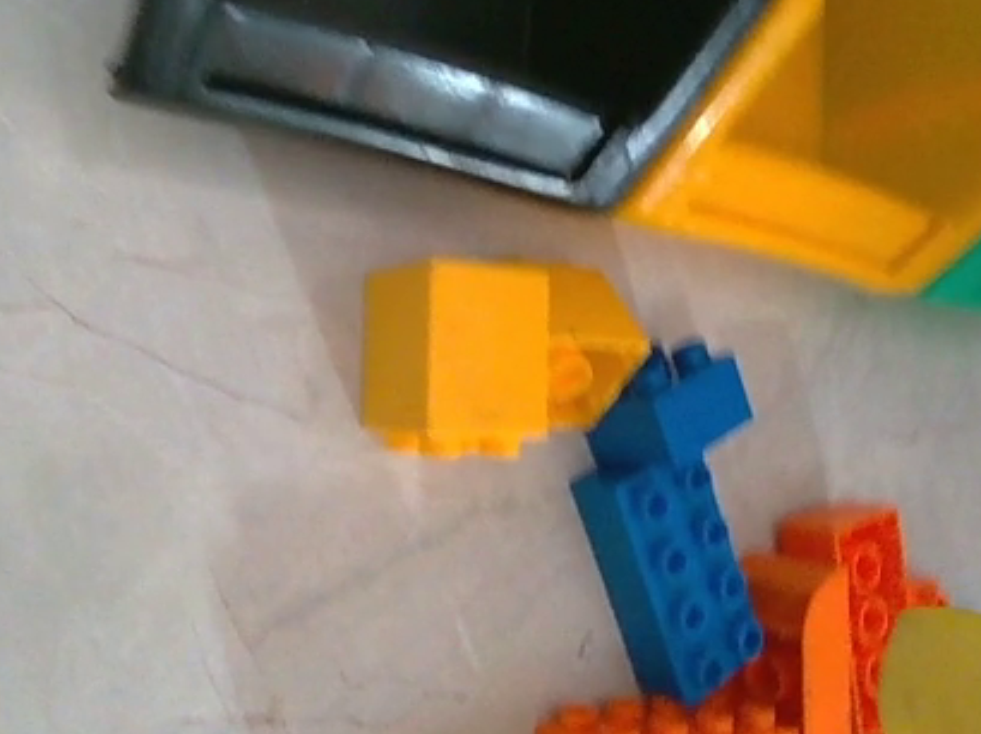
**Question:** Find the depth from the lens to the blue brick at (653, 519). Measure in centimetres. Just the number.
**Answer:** 23.9

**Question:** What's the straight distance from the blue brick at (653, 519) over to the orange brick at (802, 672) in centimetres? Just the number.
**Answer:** 6.4

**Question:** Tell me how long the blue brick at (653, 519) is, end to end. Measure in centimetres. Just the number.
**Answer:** 6.2

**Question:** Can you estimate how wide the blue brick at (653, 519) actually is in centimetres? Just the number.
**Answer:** 3.6

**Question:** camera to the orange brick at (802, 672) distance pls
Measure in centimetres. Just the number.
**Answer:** 25.2

